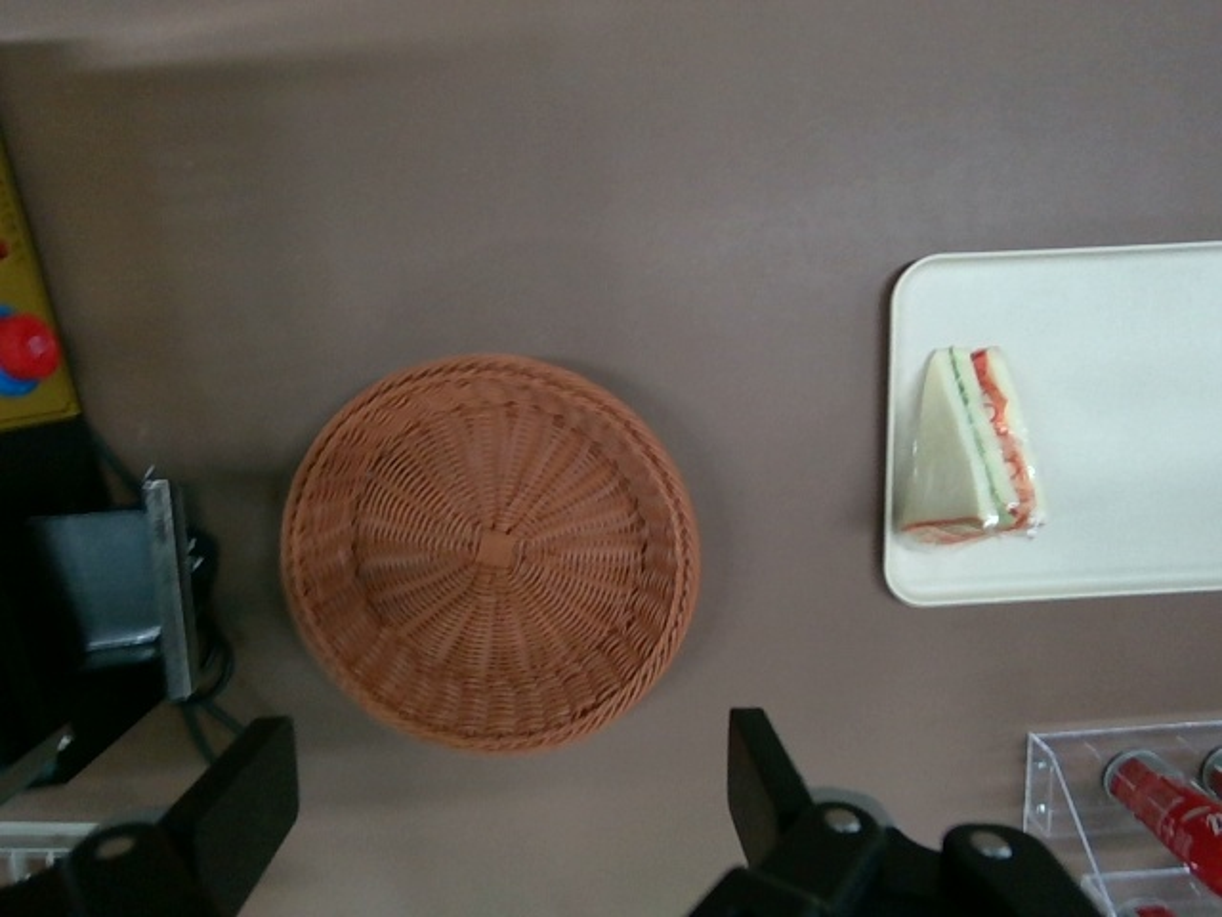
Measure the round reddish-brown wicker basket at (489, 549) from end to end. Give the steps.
Physical size ≈ 28.9 cm
Edges: (283, 554), (697, 554)
Apparent size = 697 - 283 = 414 px
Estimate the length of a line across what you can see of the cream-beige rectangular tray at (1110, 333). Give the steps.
Physical size ≈ 26.7 cm
Edges: (1053, 251), (1053, 597)
Apparent size = 597 - 251 = 346 px
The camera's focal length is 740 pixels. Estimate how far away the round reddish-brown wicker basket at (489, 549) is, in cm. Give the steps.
Distance = focal length · physical size / apparent size = 740 · 28.9 / 414 = 51.7 cm
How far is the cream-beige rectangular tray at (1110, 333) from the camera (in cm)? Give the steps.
Distance = focal length · physical size / apparent size = 740 · 26.7 / 346 = 57.1 cm
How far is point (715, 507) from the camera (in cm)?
57.1
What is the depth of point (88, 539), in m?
0.509
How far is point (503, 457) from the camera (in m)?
0.542
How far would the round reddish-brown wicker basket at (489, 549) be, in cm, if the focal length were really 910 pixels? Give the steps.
Distance = focal length · physical size / apparent size = 910 · 28.9 / 414 = 63.5 cm
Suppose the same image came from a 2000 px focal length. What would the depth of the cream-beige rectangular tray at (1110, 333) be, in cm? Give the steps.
Distance = focal length · physical size / apparent size = 2000 · 26.7 / 346 = 154.3 cm
